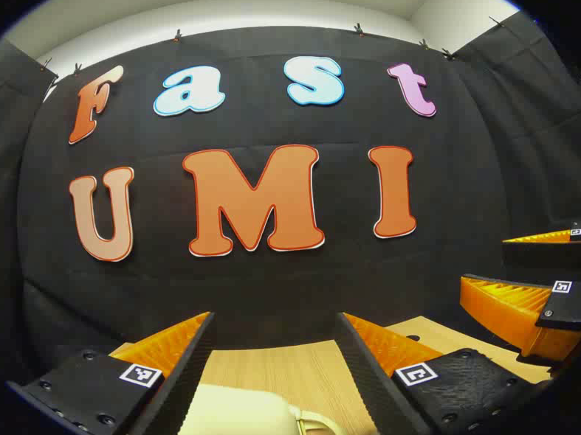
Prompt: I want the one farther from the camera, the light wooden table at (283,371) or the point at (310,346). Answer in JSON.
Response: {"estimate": "point at (310,346)"}

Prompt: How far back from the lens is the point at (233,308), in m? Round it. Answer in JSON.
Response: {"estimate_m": 0.64}

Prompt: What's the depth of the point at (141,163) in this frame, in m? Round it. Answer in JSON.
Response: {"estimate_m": 0.59}

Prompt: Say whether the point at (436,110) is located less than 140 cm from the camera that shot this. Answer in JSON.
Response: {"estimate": true}

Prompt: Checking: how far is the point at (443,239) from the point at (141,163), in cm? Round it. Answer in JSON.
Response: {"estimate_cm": 104}

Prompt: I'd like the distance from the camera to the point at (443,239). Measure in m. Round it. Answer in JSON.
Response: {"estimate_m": 0.73}

